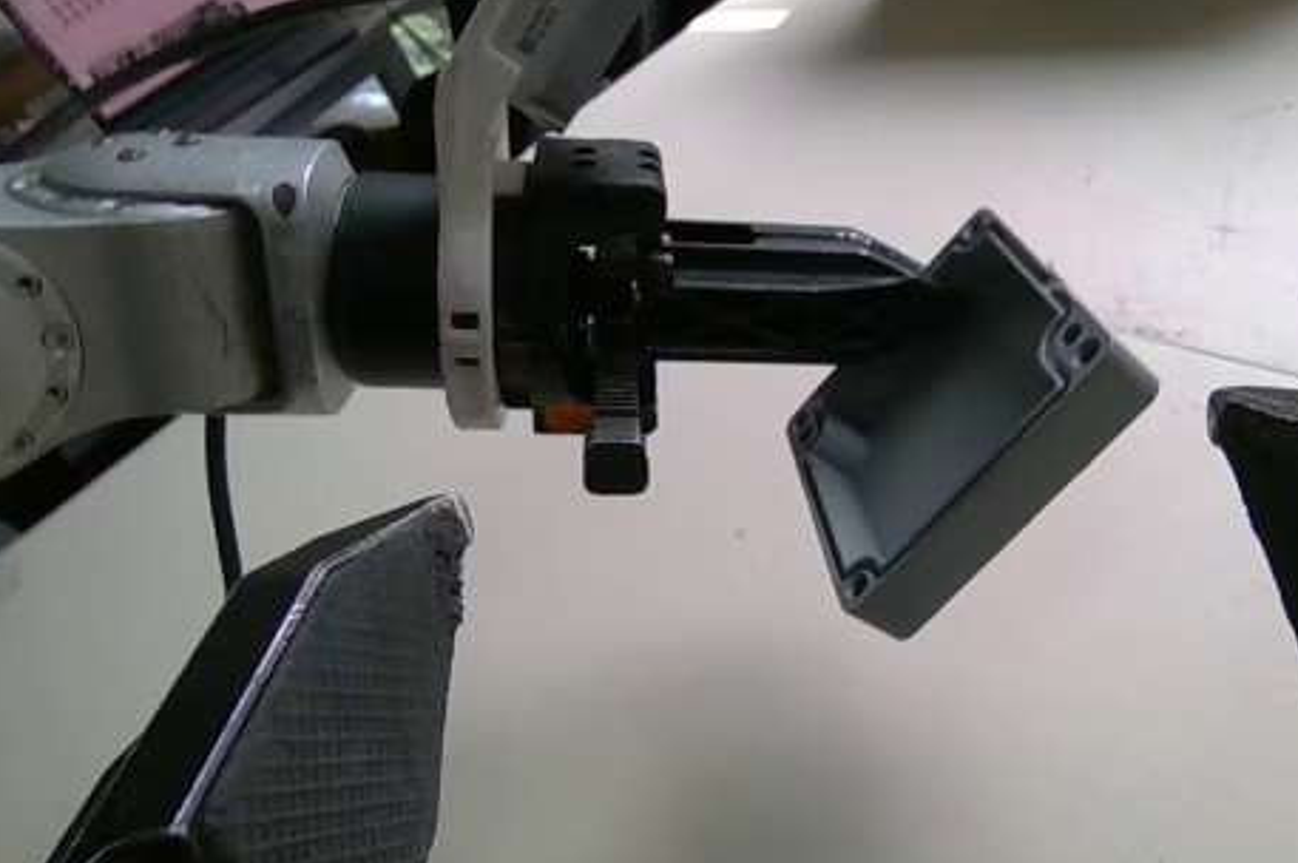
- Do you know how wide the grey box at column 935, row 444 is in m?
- ~0.067 meters.
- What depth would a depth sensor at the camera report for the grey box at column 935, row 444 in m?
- ~0.212 meters.
